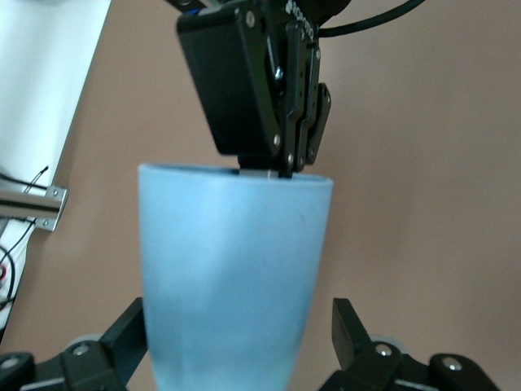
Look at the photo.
- How far off is the light-blue cup located at (232, 240) from the hand's fingertips?
A) 4.6 cm
B) 9.2 cm
C) 6.5 cm
D) 3.2 cm
- C
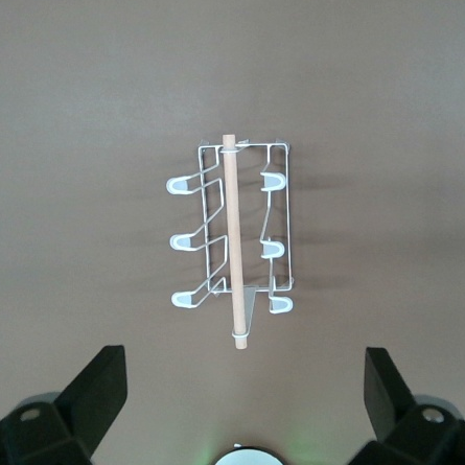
- How far off is the wooden rod located at (229, 138) from the hand's fingertips?
A) 16.5 cm
B) 30.6 cm
- B
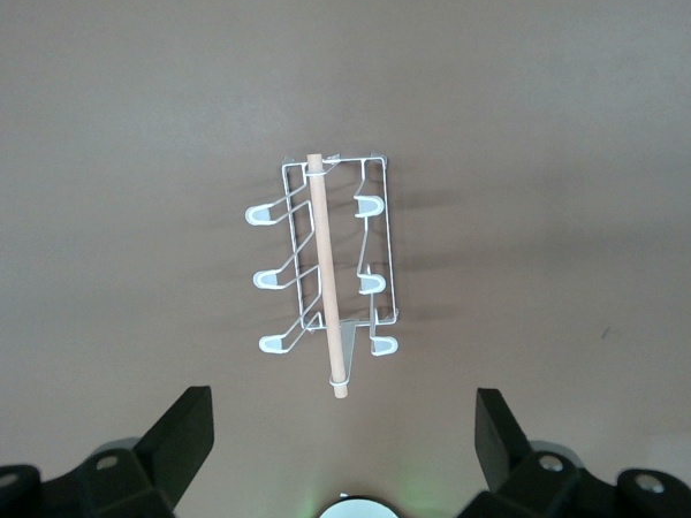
- How far off is the wooden rod located at (318, 195) from the hand's fingertips?
A) 14.0 cm
B) 27.3 cm
- B
